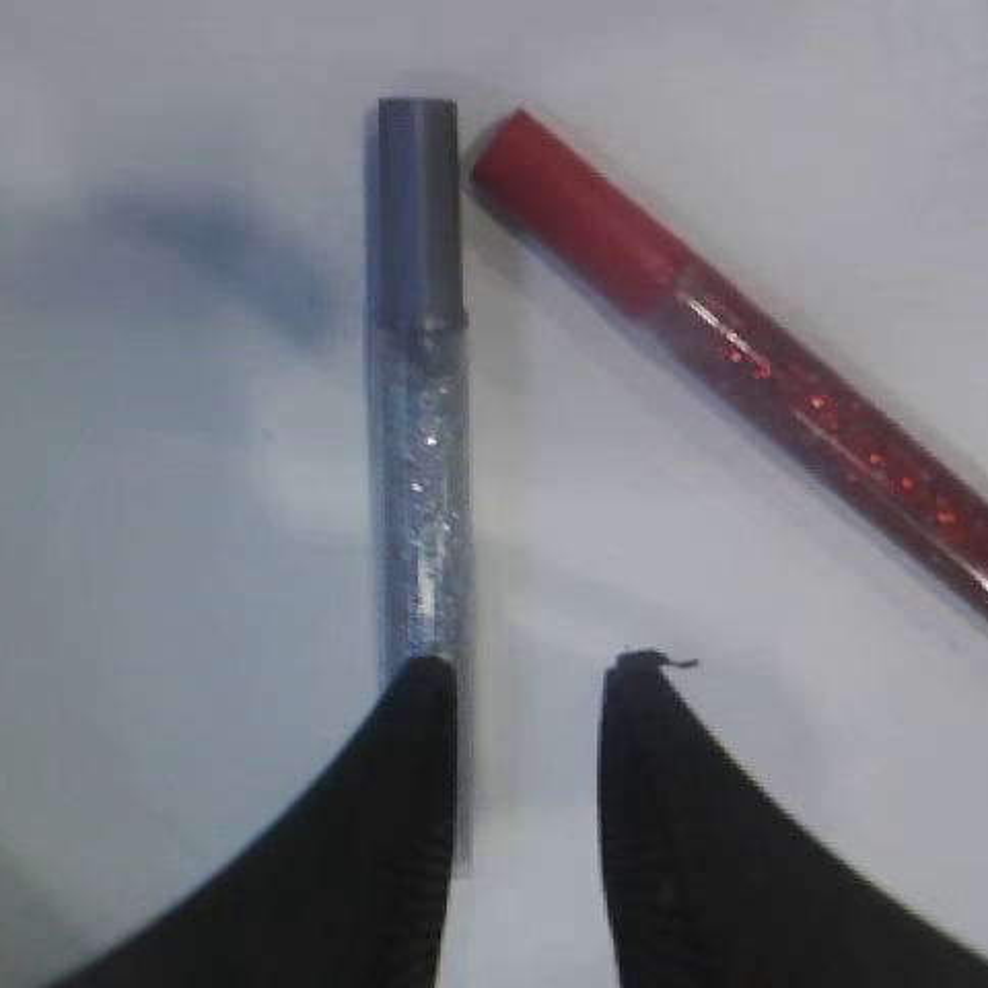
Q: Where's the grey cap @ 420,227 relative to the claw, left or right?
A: Left.
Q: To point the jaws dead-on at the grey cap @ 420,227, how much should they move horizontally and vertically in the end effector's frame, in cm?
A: 1.6 centimetres left and 5.1 centimetres up.
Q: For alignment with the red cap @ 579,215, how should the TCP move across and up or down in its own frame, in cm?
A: 0.8 centimetres right and 5.3 centimetres up.
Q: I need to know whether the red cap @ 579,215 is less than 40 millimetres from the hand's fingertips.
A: No.
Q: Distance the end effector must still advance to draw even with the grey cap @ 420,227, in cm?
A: 5.0 centimetres.
